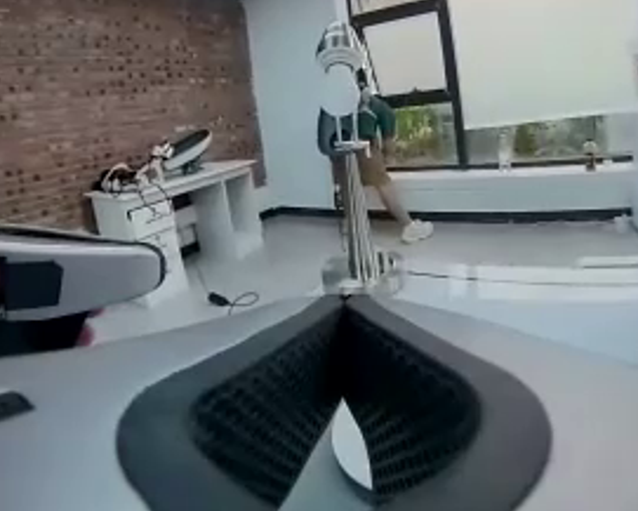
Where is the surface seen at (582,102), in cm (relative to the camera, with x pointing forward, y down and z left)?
(218.8, -106.6, -210.2)

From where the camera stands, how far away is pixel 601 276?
1.613 ft

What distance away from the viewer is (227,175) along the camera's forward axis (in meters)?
2.71

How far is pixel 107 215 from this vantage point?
7.400 feet

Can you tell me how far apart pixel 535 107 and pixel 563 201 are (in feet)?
2.66

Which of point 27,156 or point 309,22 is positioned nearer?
point 27,156

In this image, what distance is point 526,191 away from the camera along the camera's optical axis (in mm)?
2484

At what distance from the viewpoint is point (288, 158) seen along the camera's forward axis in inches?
143.26

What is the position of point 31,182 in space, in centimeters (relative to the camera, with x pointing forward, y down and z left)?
(209.2, -34.9, 196.4)

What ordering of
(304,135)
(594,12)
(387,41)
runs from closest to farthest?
(594,12) → (387,41) → (304,135)

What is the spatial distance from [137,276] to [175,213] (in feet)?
9.81

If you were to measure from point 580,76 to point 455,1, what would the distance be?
1249 millimetres

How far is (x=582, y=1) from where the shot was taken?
182.4cm

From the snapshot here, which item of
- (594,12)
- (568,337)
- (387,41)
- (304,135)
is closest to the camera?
(568,337)

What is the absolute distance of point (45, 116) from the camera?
2.05m

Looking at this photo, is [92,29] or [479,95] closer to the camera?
[92,29]

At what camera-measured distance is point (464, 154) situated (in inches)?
113.24

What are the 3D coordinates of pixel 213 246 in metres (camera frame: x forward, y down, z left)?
(3.037, -0.056, 0.890)

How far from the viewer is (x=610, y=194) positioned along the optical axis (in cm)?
212.6

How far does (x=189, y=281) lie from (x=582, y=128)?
129.69 inches

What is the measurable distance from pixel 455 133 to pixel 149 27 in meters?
2.85

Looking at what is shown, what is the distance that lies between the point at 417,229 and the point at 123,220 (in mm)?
2146

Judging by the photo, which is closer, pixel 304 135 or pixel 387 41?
pixel 387 41
